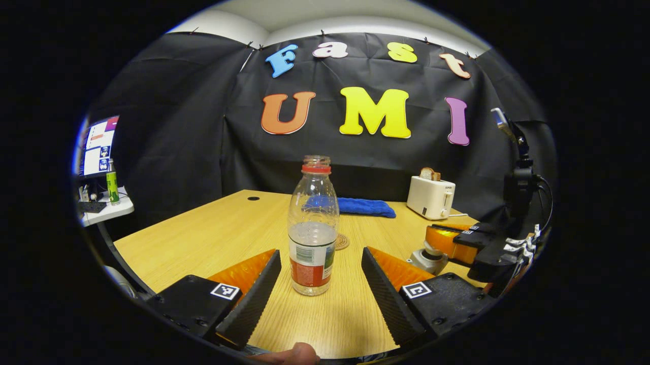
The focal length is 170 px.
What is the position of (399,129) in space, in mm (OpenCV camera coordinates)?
(366, -320, 685)

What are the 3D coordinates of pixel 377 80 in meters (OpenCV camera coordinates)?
(0.284, -0.647, 0.657)

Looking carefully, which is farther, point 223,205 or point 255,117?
point 255,117

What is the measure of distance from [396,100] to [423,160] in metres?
0.375

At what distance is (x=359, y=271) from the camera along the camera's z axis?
0.242 metres

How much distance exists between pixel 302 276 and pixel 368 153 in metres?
0.665

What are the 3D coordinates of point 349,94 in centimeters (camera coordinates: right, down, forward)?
(12.3, -52.2, 68.1)

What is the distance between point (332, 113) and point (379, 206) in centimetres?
53.2

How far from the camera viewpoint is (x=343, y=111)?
0.708m

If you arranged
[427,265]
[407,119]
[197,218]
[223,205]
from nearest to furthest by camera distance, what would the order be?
[427,265]
[197,218]
[223,205]
[407,119]

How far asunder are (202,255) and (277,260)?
0.225m

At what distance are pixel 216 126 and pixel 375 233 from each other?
3.104 ft

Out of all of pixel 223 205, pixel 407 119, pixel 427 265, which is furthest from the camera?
pixel 407 119

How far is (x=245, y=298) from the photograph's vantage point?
0.063 m

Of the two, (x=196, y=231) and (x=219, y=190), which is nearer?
(x=196, y=231)

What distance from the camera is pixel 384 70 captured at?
64.1cm

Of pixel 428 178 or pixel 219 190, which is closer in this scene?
pixel 428 178

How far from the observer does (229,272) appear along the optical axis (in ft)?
0.292

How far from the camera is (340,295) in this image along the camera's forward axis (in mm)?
183

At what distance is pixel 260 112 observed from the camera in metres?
0.738

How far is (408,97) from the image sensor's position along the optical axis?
64.1 centimetres

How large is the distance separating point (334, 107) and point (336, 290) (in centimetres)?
80.5

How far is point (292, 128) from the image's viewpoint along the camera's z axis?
735 millimetres
